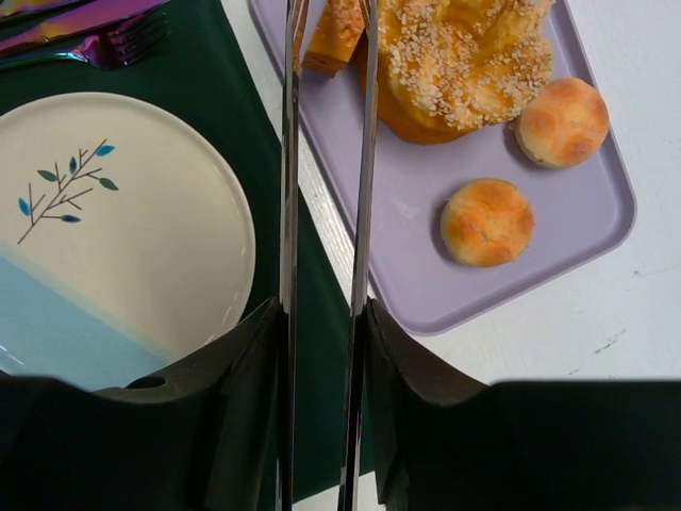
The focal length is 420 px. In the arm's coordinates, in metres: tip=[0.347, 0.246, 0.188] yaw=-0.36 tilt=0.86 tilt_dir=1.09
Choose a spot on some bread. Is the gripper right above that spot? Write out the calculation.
Bread: pixel (333, 32)
Where the gripper would land: (304, 277)
Gap right in the image ≈ 0.014 m
Gap up in the image ≈ 0.143 m
Image right, in the arm's axes = (cos(yaw), sin(yaw)) = (cos(-0.36), sin(-0.36)) = (0.936, -0.352)
Image up, in the arm's axes = (-sin(yaw), cos(yaw)) = (0.352, 0.936)
Move = gap right · image right + gap up · image up = 0.014 · (0.936, -0.352) + 0.143 · (0.352, 0.936) = (0.063, 0.129) m
Target = tip + move = (0.347, 0.246) + (0.063, 0.129) = (0.410, 0.375) m
Length of the move = √(0.063² + 0.129²) = 0.144 m
Lined up (within 0.02 m)? 0.144 ≥ 0.02, so no
